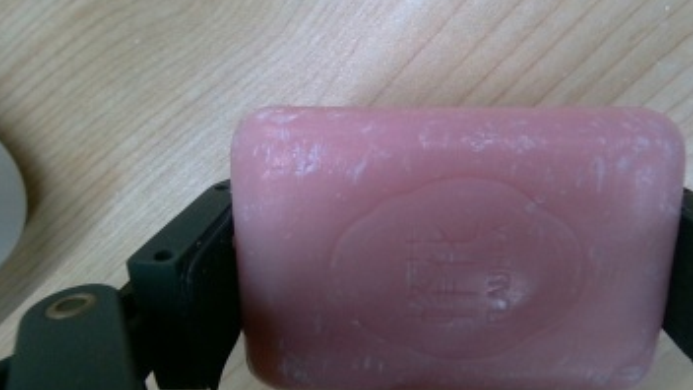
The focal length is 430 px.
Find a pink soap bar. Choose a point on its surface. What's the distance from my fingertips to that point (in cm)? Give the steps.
Where the fingertips would meet: pixel (434, 219), depth ~ 11.4 cm
Pink soap bar: pixel (457, 233), depth ~ 6.8 cm
Ahead = object depth - fingertip depth = 6.8 - 11.4 = -4.6 cm
Right of the fingertips ~ 0.0 cm
Down from the fingertips ~ -0.1 cm
Total distance = sqrt(ahead**2 + right**2 + down**2) = sqrt((-4.6)**2 + 0.0**2 + (-0.1)**2) = 4.6 cm
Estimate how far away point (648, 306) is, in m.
0.073
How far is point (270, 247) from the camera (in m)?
0.071
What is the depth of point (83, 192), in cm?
11.6
